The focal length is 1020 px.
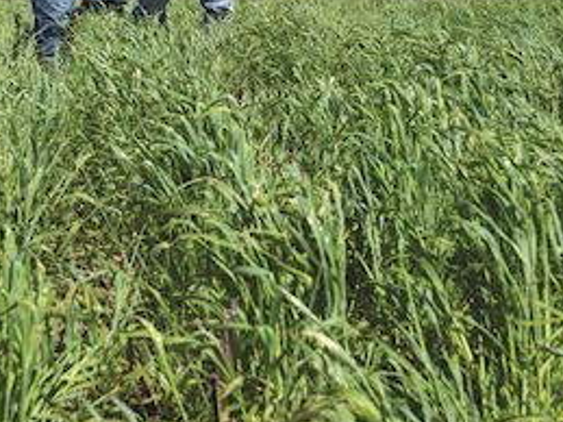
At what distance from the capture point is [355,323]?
2470 millimetres

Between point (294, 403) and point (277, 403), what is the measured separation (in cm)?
4

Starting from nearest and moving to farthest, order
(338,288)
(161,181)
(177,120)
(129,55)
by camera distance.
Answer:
1. (338,288)
2. (161,181)
3. (177,120)
4. (129,55)

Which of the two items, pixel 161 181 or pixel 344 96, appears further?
pixel 344 96

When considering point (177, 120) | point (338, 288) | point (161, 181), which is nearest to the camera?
point (338, 288)

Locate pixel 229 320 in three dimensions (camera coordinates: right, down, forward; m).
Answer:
(-0.11, 0.23, 2.16)

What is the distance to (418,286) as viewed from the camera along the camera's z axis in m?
2.24

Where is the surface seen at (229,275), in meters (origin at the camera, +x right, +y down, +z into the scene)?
(-0.12, 0.14, 2.32)

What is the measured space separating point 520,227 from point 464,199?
175 mm

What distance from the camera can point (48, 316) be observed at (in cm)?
220

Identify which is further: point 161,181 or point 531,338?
point 161,181

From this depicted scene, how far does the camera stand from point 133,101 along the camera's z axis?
4159 mm

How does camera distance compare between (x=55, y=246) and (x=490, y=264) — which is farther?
(x=55, y=246)

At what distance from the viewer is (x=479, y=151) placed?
105 inches

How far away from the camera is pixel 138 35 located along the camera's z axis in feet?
19.1

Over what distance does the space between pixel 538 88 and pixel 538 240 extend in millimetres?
2166

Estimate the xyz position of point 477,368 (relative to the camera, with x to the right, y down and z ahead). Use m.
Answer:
(0.44, 0.35, 2.26)

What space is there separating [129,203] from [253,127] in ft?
1.64

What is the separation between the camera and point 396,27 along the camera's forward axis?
6.65m

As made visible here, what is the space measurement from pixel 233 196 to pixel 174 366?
418mm

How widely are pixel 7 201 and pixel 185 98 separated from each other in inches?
41.1

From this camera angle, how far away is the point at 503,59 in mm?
5170

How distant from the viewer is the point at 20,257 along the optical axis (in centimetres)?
217
